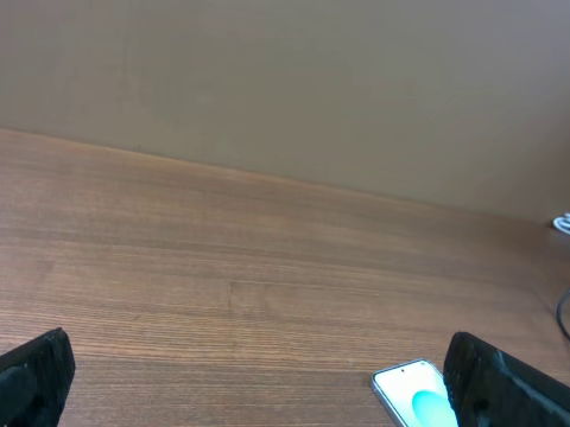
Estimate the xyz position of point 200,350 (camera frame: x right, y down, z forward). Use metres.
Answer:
(-0.069, 0.110, 0.306)

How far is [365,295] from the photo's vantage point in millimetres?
435

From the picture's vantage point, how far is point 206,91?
0.56m

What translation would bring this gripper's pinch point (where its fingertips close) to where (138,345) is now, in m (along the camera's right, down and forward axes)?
(-0.108, 0.069, 0.197)

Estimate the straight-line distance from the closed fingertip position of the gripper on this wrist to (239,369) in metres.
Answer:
0.23

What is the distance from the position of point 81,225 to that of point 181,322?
165 millimetres

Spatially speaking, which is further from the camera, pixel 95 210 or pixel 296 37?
pixel 296 37

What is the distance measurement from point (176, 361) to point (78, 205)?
236mm

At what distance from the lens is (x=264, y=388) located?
0.29 m

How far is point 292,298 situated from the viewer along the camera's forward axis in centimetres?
39.6

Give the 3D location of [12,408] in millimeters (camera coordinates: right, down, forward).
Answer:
(-52, 38, 70)

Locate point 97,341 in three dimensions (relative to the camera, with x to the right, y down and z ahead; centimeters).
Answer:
(-14.3, 9.8, 28.5)

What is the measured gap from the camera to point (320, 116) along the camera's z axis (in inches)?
24.08

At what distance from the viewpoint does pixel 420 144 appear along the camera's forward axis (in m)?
0.68

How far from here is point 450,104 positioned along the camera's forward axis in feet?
2.12

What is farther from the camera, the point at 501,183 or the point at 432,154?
the point at 501,183

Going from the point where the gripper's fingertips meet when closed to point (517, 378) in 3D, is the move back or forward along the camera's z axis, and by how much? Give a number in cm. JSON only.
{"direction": "back", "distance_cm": 2.2}

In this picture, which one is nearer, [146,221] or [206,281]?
[206,281]

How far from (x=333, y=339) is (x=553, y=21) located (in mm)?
603

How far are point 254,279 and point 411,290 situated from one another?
0.20 meters

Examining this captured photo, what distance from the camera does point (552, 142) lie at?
73.3 cm

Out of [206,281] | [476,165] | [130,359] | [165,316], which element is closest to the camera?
[130,359]

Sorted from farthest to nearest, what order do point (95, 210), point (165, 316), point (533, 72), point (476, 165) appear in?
point (476, 165) → point (533, 72) → point (95, 210) → point (165, 316)

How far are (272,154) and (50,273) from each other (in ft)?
1.26

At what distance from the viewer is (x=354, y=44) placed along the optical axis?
0.56 m

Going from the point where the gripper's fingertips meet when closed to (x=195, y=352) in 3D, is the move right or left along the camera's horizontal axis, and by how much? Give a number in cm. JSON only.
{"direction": "left", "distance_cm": 6.6}

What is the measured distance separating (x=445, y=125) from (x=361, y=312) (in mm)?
411
